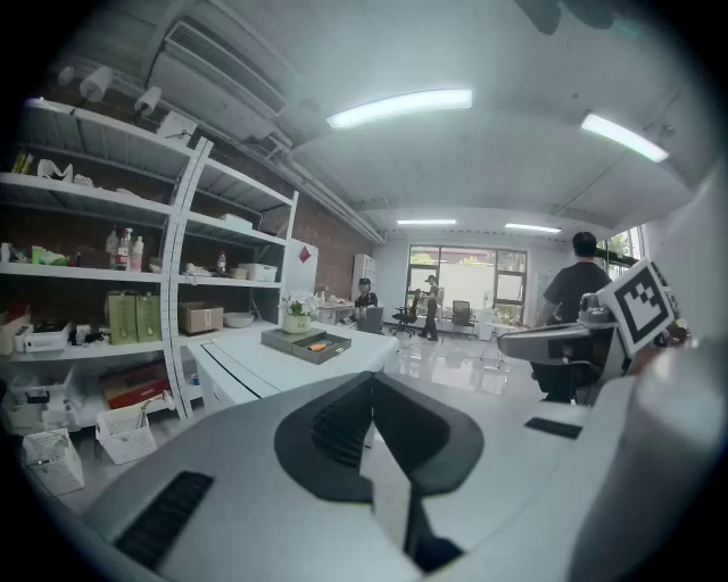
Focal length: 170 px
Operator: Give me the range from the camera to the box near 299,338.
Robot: 64.4 centimeters.
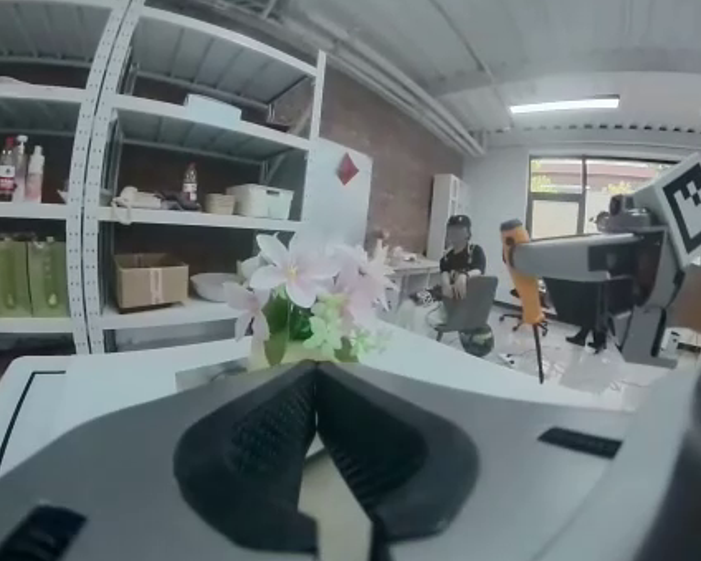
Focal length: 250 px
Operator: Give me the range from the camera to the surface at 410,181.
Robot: 302.6 centimeters.
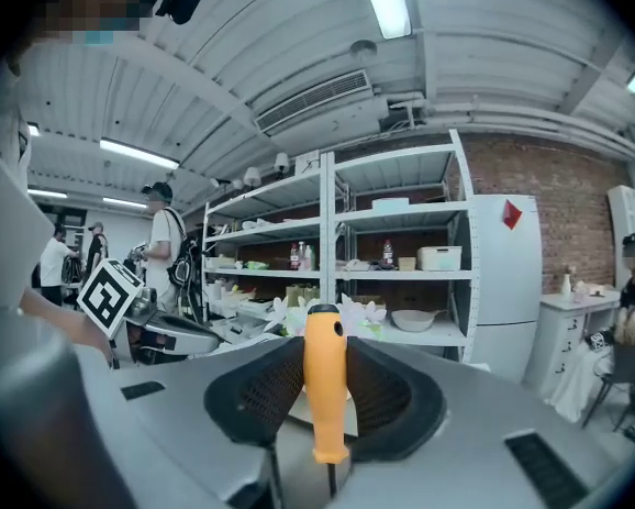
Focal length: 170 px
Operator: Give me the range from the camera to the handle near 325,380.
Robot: 9.3 centimeters.
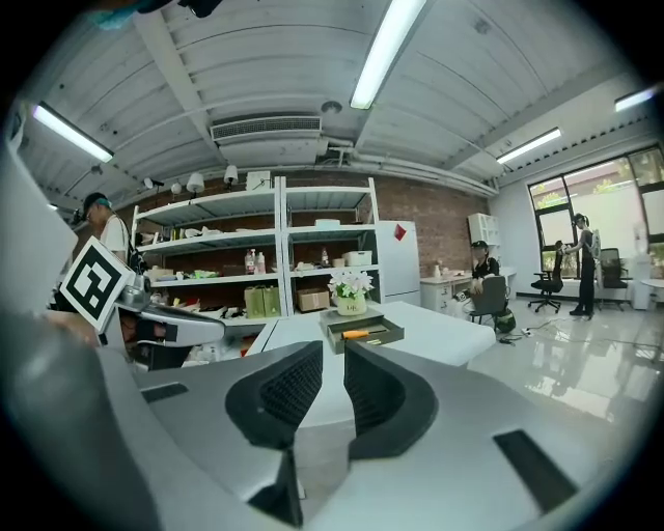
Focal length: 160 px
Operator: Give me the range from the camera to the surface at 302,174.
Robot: 210.5 centimeters.
